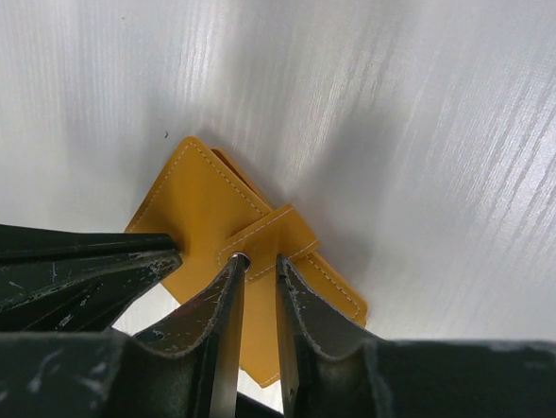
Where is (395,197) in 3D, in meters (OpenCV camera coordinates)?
(0.045, -0.004, 0.142)

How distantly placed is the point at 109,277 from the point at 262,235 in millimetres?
63

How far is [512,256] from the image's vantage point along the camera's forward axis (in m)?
0.134

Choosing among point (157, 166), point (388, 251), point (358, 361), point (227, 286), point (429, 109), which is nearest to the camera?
point (358, 361)

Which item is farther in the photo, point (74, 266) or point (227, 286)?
point (74, 266)

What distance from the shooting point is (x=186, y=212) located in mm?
165

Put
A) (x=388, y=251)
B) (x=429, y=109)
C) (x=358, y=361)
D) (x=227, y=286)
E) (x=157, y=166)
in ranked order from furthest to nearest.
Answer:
(x=157, y=166) > (x=388, y=251) > (x=429, y=109) > (x=227, y=286) > (x=358, y=361)

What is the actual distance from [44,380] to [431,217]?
13.5cm

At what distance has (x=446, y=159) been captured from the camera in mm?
131

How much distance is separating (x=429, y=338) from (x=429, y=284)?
27mm

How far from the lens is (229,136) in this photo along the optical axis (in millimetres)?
159

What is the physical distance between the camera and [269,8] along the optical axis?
0.445 feet

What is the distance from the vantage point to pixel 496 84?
0.119 metres

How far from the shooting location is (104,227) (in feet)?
0.676

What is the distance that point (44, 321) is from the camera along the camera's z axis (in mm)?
134

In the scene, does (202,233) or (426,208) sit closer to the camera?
(426,208)

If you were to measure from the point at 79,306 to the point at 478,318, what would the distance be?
15.7 centimetres

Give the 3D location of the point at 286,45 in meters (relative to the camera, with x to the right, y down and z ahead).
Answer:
(0.003, -0.060, 0.138)

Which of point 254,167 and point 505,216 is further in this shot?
point 254,167

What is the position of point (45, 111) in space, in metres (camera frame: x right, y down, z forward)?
(-0.123, -0.052, 0.192)

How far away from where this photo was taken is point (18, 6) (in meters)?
0.176

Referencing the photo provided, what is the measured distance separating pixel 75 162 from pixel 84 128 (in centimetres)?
2.2

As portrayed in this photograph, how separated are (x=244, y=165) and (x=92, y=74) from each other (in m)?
0.087
